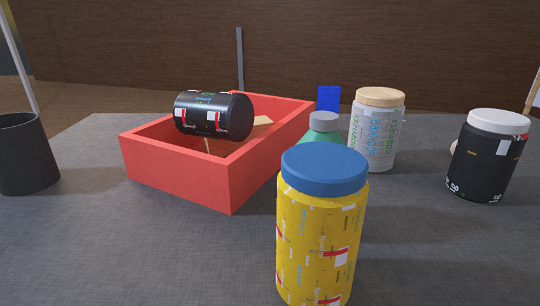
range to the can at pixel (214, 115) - 417 millimetres.
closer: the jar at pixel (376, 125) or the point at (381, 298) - The point at (381, 298).
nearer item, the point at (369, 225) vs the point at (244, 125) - The point at (369, 225).
